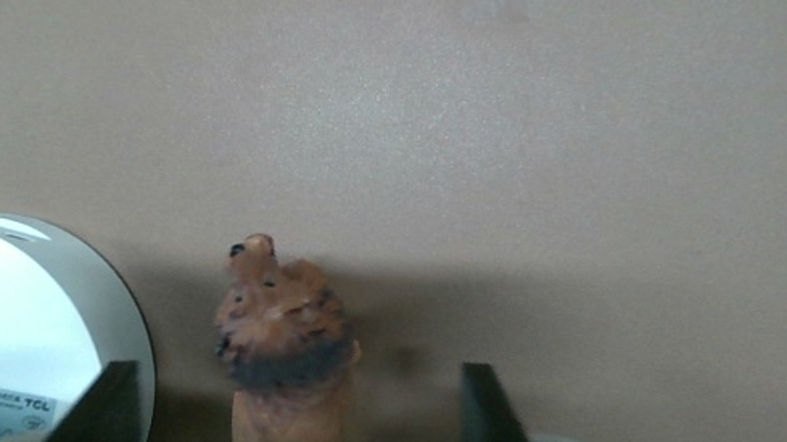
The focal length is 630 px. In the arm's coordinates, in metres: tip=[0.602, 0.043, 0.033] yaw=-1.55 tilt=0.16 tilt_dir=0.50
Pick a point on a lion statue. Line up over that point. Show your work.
Lion statue: at (288, 401)
Where the gripper would land: (300, 384)
Gap right in the image: about 0.000 m
Gap up in the image: about 0.003 m
Image right, in the arm's axes = (cos(yaw), sin(yaw)) = (cos(-1.55), sin(-1.55)) = (0.021, -1.000)
Image up, in the arm's axes = (-sin(yaw), cos(yaw)) = (1.000, 0.021)
Move = gap right * image right + gap up * image up = 0.000 * (0.021, -1.000) + 0.003 * (1.000, 0.021) = (0.003, 0.000) m
Goal = tip + move = (0.602, 0.043) + (0.003, 0.000) = (0.605, 0.043) m
Length of the move = sqrt(0.003^2 + 0.000^2) = 0.003 m
Lined up before the move (within 0.02 m)? 0.003 < 0.02, so yes
